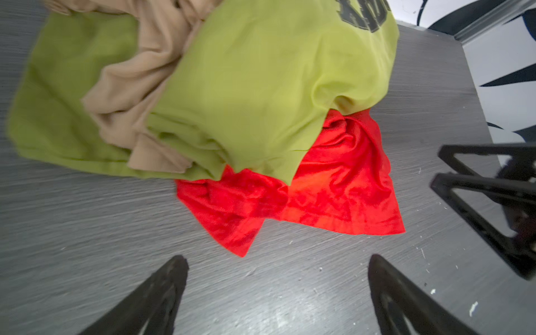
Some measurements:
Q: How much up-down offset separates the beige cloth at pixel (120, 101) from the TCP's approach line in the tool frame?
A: up by 0.059 m
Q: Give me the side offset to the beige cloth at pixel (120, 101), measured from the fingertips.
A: left by 0.128 m
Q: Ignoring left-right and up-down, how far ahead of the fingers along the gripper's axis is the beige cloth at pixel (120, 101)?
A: 0.101 m
